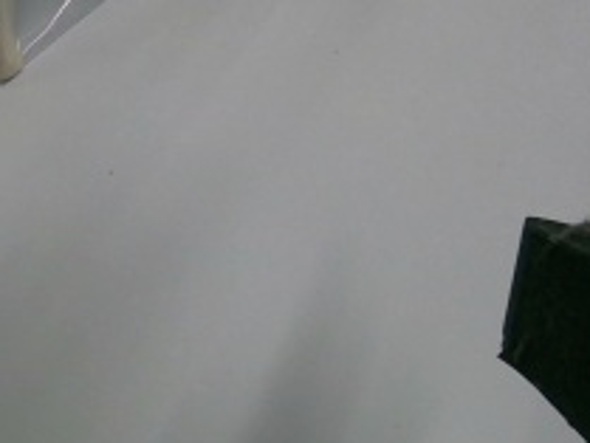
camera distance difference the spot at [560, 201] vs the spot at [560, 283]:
148 mm
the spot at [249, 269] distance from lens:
181 mm
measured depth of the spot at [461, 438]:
170 mm
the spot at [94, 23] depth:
223 mm
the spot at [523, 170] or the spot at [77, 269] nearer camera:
the spot at [77, 269]
